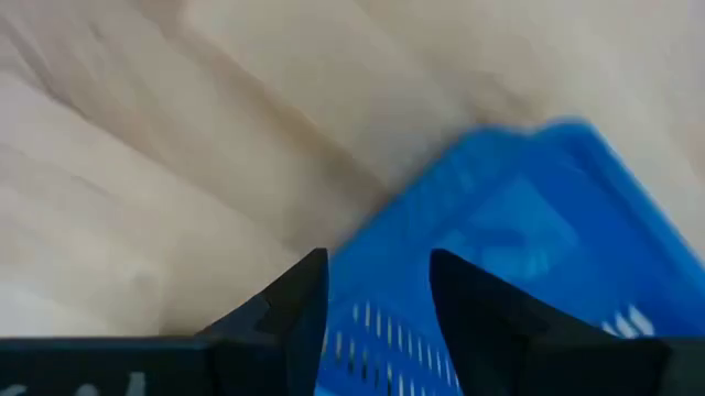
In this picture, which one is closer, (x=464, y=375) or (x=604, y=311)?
(x=464, y=375)

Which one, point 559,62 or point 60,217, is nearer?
point 559,62

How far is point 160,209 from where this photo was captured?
143mm

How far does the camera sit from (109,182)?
137 millimetres

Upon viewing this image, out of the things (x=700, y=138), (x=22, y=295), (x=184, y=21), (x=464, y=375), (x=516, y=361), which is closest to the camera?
(x=516, y=361)

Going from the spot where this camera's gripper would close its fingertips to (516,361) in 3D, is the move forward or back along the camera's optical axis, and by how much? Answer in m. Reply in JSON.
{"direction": "back", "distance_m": 0.047}

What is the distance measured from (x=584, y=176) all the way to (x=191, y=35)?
15.3cm

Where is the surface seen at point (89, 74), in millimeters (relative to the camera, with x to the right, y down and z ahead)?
(-87, -42, 119)

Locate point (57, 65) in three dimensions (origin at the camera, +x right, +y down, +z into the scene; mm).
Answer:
(-97, -45, 117)

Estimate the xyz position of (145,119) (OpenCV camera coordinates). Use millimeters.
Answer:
(-73, -29, 126)

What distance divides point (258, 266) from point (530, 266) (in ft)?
0.398

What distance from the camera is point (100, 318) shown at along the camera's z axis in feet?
0.550

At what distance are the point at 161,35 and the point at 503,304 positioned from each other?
0.409 ft

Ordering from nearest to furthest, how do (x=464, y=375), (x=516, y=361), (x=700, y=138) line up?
1. (x=516, y=361)
2. (x=464, y=375)
3. (x=700, y=138)

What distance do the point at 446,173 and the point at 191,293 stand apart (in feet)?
0.405

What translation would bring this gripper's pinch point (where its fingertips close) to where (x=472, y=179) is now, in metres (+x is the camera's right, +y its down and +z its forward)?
(0.035, -0.026, 0.024)

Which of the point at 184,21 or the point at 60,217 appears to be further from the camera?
the point at 60,217

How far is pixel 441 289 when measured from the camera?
9.6 centimetres

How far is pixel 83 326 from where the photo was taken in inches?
6.71

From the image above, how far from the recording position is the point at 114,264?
6.05 inches

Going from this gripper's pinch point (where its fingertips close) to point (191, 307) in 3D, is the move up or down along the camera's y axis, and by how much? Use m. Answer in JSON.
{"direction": "down", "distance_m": 0.031}

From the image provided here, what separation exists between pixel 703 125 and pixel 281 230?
0.164 metres

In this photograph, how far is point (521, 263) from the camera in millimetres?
159

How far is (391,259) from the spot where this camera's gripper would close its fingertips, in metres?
0.037

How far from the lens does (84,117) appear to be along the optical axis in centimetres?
12.5

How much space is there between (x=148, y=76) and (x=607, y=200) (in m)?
0.180

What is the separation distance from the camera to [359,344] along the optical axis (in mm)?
162
